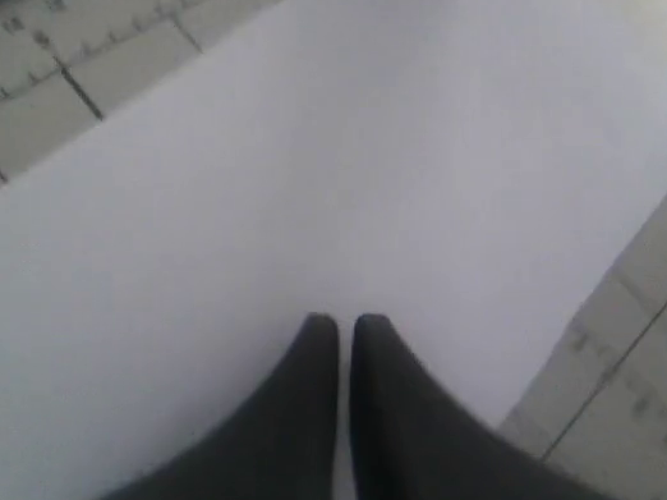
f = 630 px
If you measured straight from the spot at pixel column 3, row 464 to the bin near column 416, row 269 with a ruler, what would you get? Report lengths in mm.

No bin in view, so I can't say.

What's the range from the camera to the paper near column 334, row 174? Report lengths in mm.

Somewhere near 151 millimetres.

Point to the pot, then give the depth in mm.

I'd need a view that shows the pot, and this one doesn't.

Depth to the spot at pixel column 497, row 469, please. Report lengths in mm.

About 68 millimetres.

